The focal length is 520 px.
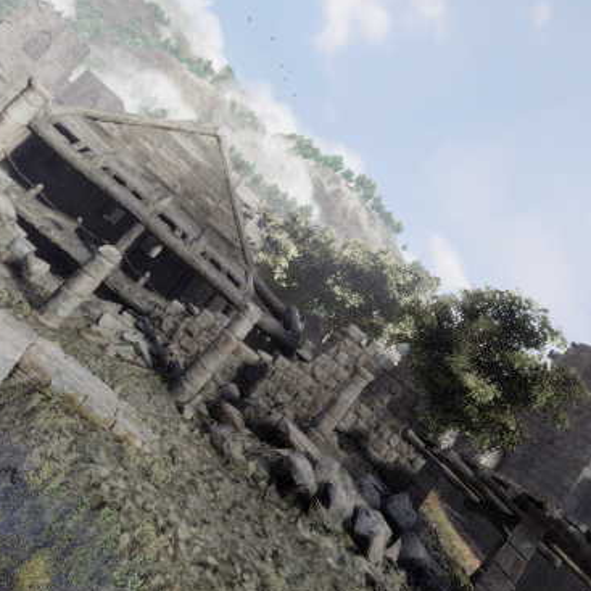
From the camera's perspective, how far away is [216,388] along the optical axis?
14.0 meters

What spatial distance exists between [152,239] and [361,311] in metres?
13.8

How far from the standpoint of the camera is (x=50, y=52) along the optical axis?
136 ft

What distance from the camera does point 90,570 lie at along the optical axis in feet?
20.4

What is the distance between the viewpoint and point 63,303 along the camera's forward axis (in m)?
11.4

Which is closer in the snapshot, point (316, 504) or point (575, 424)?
point (316, 504)

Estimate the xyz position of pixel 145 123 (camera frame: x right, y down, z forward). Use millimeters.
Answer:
(-5480, -6338, 18055)

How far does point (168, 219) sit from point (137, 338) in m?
6.69

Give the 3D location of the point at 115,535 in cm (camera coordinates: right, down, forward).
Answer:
(-232, 302, 693)

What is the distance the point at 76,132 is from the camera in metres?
15.9

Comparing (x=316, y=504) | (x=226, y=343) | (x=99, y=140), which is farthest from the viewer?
(x=99, y=140)

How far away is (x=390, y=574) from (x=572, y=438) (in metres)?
14.8

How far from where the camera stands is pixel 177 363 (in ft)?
43.6

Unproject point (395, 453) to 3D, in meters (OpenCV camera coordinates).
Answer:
(3.21, 4.99, 17.51)

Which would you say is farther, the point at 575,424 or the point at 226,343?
the point at 575,424

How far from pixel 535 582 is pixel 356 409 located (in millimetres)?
11009

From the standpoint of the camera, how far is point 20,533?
5.88 meters

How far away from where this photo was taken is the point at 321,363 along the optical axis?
16.3 m

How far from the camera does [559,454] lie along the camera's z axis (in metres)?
22.3

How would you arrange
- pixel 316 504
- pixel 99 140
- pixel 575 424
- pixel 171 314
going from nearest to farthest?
pixel 316 504, pixel 171 314, pixel 99 140, pixel 575 424

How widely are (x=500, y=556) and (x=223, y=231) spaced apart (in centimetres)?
1306

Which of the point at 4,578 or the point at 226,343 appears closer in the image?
the point at 4,578

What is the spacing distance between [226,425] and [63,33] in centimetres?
4337
